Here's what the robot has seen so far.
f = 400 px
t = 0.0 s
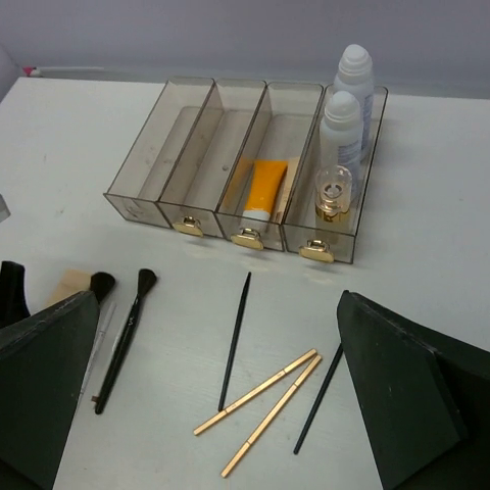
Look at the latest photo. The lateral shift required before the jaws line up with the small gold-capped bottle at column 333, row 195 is 4.5 in right.
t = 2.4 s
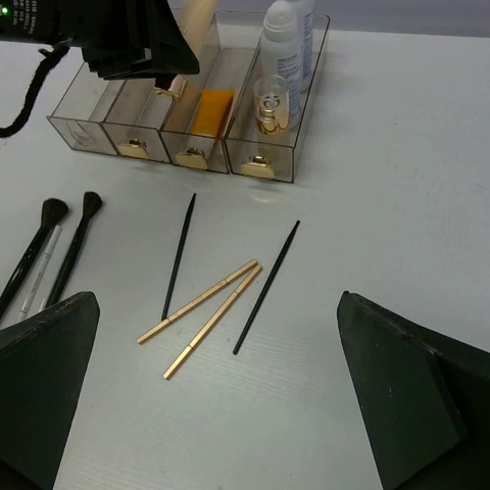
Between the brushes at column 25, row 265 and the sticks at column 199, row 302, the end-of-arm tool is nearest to the sticks.
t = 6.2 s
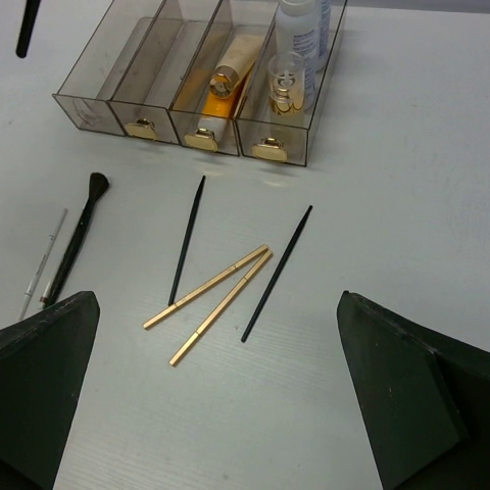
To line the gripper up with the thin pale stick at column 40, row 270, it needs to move 8.0 in left.
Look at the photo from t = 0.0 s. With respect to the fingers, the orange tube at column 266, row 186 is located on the right.
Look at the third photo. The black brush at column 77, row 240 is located 14.0 in from the end effector's fingertips.
